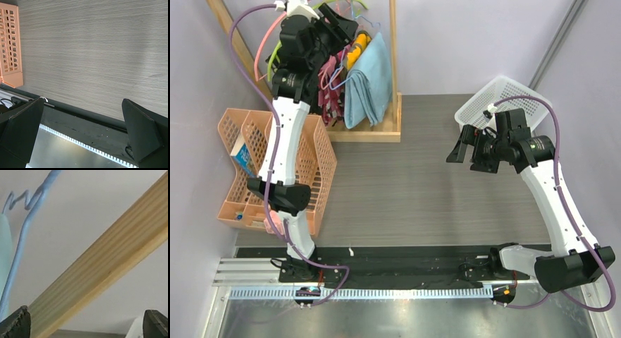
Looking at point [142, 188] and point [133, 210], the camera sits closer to point [133, 210].
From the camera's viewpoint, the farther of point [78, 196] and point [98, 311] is point [98, 311].
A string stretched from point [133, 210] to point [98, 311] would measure 53.4 centimetres.
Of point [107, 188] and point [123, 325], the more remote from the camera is point [123, 325].
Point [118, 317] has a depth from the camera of 85.5 centimetres.
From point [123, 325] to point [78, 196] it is 52.7 centimetres.
